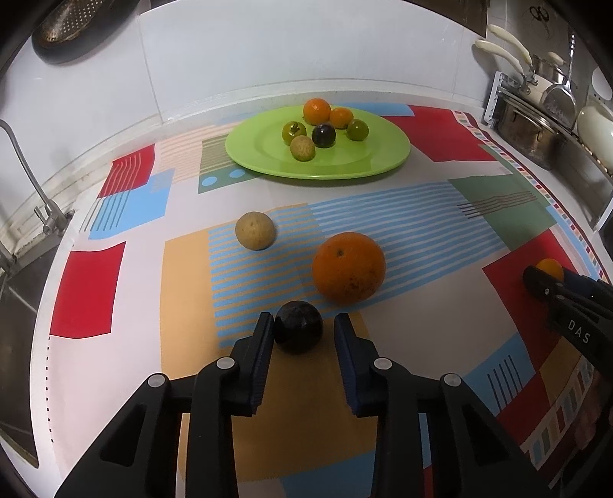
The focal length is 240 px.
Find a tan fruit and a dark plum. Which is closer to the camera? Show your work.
Tan fruit: pixel (254, 230), depth ≈ 15.1 cm
Dark plum: pixel (298, 326), depth ≈ 10.8 cm
Comparison: 10.8 < 15.1
Closer: dark plum
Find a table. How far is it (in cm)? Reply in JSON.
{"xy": [184, 276], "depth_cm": 15.5}
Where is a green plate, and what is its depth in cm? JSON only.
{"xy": [345, 168], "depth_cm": 20.7}
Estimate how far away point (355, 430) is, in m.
0.095
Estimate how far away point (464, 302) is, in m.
0.133
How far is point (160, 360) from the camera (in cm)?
11.7
